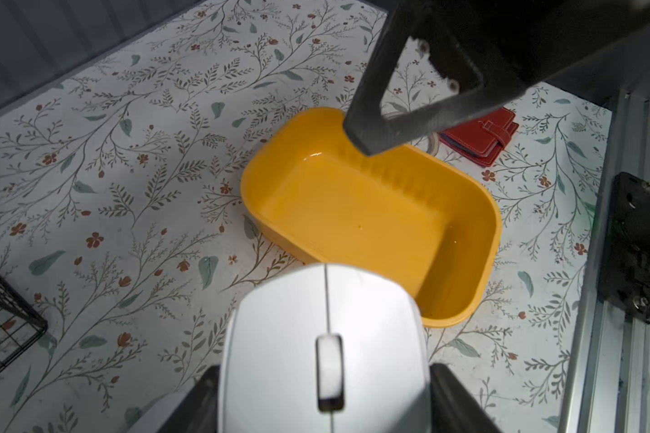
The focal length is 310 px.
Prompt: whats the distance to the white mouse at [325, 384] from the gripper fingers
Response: 23 millimeters.

